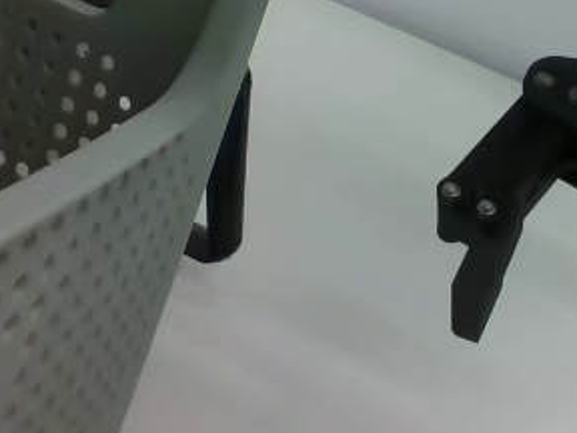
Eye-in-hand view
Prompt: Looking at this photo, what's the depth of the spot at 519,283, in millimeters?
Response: 604 mm

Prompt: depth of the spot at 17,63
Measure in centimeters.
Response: 41.8 cm

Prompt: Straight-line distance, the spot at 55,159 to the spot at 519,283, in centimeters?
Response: 26.9 cm

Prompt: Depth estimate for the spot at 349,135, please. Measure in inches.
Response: 27.5 in

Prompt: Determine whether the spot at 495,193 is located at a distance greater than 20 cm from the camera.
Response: yes

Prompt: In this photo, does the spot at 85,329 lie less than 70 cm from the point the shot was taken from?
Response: yes

